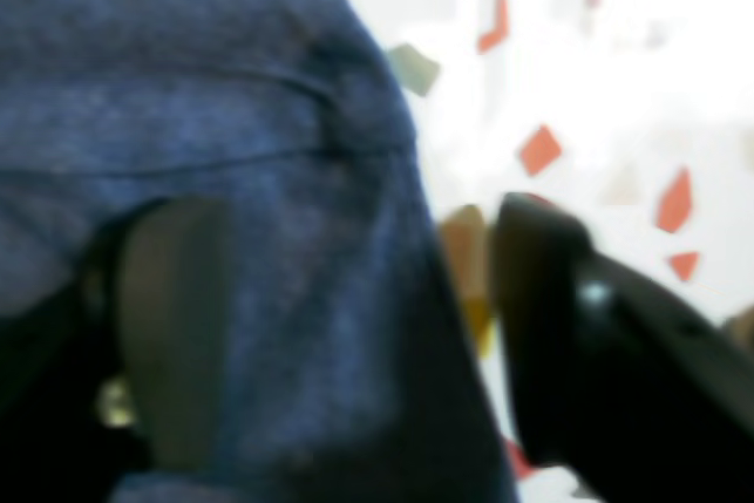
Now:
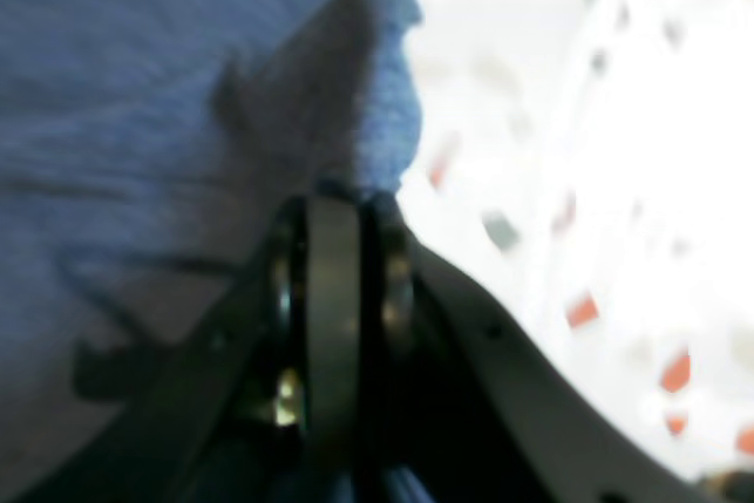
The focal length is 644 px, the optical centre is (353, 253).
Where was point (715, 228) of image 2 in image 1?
out of view
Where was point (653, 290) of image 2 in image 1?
[630, 102]
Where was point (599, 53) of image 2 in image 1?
out of view
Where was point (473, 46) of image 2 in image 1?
out of view
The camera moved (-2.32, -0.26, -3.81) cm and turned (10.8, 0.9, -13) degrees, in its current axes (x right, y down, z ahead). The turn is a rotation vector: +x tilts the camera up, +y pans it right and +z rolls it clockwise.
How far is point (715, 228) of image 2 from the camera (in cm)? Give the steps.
Same point in image 1: out of view, so can't triangulate
Estimated depth ≈ 16.4 cm
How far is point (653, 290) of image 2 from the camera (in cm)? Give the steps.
Same point in image 1: (630, 102)
Lens distortion: small
Without the rotation = (630, 102) rotated by (-10.8, -0.9, 13) degrees = (626, 289)
Shift in x = 626 - 653 = -27 px
Pixels from centre = 626 - 353 = 273 px
Depth = (focal length * move right - pixels from centre * move ahead) / shift = (644 * (-2.32) - 273 * (-3.81)) / (-27) = (-1494.08 - (-1040.13)) / (-27) = -453.95 / (-27) = 16.8 cm
